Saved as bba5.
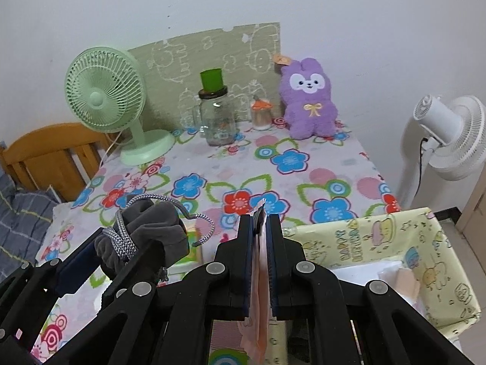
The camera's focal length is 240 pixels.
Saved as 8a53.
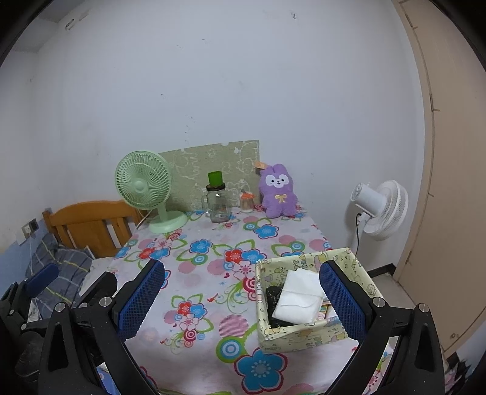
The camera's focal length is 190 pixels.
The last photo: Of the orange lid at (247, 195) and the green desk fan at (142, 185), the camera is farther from the orange lid.
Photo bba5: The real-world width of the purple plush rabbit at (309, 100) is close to thirteen centimetres.
